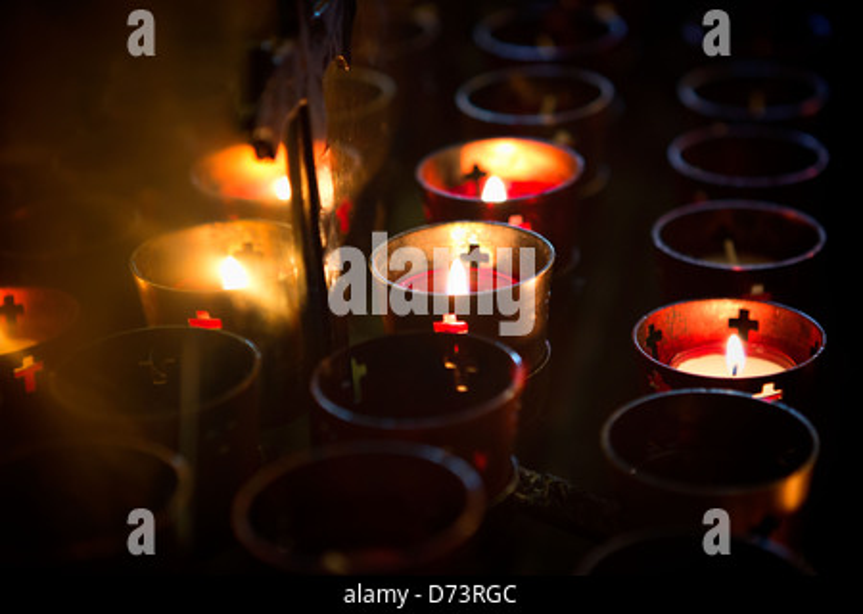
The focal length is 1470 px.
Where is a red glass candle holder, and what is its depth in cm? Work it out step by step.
Location: (361, 509)
Endpoints: (233, 519), (484, 503)
Size in pixels = √((484 - 233)² + (519 - 503)²) = 252 px
True size ≈ 6.2 cm
Distance from the camera = focal length × true size / size in pixels = 1470 × 6.2 / 252 = 36.2 cm
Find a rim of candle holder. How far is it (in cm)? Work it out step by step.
Location: (348, 451)
Endpoints: (231, 517), (484, 495)
Size in pixels = √((484 - 231)² + (517 - 495)²) = 254 px
True size ≈ 5.8 cm
Distance from the camera = focal length × true size / size in pixels = 1470 × 5.8 / 254 = 33.6 cm
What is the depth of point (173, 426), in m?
0.38
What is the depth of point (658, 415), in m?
0.40
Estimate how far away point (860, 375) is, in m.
0.54
